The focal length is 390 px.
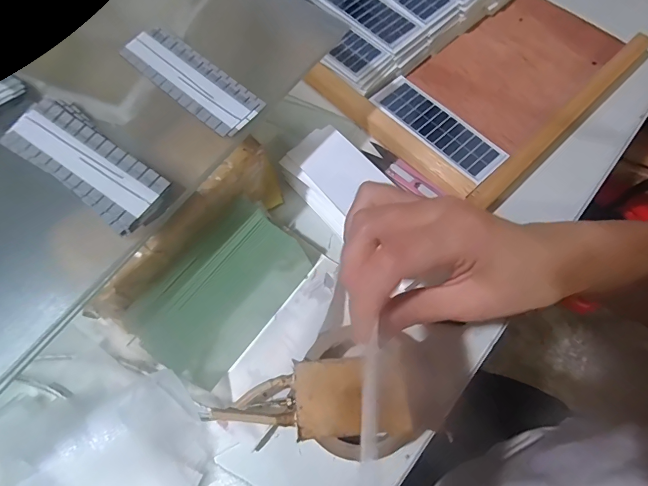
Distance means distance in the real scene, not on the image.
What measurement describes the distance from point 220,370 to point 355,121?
282 mm

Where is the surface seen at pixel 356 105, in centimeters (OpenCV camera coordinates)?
(3.5, -14.6, 41.6)

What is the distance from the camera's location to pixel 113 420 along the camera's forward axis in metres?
0.281

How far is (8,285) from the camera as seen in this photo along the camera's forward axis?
0.289 metres

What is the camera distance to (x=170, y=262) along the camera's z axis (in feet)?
1.010

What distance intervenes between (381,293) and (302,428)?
13.5 cm

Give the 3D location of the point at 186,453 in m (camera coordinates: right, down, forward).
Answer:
(-0.102, 0.156, 0.291)

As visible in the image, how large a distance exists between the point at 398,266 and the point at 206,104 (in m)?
0.201

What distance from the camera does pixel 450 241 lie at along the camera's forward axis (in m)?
0.186

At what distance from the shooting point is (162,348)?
0.304 m

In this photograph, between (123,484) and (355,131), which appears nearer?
(123,484)

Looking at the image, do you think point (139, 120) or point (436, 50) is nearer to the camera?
point (139, 120)

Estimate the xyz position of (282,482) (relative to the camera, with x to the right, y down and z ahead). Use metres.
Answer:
(-0.031, 0.179, 0.293)

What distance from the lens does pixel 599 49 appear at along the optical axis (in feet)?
1.462

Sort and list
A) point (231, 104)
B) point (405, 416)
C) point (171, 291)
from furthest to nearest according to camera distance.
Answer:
point (171, 291)
point (231, 104)
point (405, 416)

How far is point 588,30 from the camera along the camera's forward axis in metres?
0.459

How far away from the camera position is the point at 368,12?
1.425 ft

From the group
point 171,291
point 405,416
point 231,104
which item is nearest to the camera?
point 405,416

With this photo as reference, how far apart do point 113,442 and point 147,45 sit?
301 millimetres

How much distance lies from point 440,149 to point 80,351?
0.368 meters

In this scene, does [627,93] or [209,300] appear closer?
[209,300]

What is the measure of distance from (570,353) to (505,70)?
0.897 metres

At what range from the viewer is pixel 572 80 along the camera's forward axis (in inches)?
16.78
